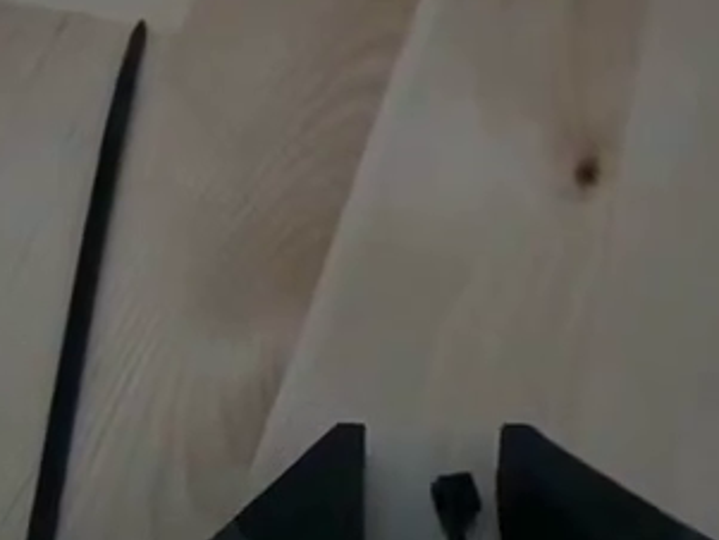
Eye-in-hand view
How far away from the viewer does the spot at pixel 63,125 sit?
123 millimetres
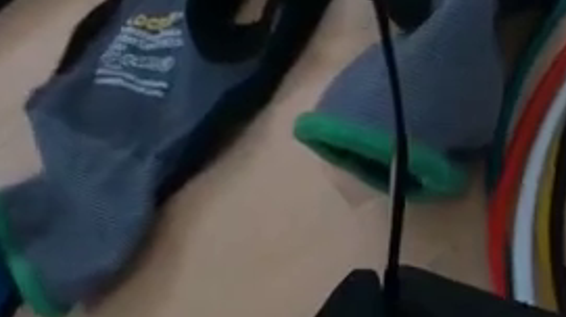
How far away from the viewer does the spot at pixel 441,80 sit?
167 millimetres
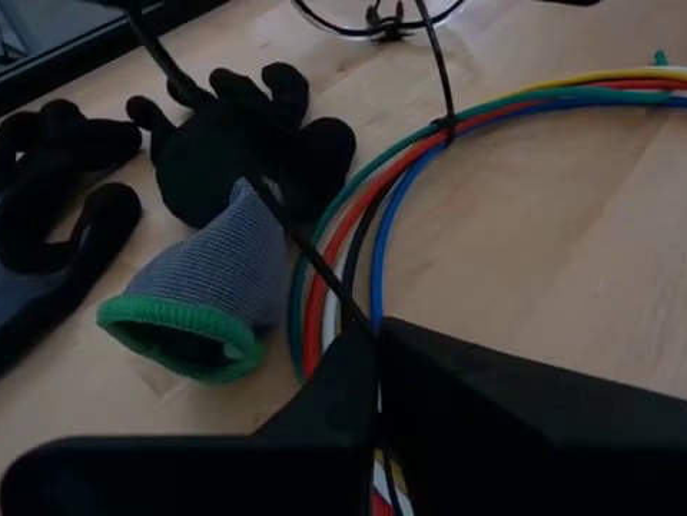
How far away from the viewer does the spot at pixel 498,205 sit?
216 millimetres
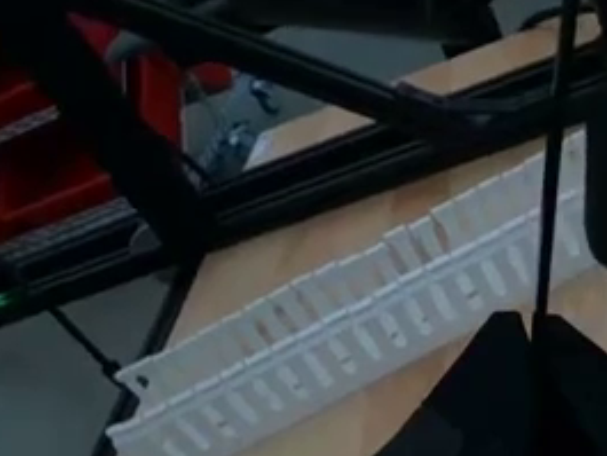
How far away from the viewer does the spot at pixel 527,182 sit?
377 millimetres
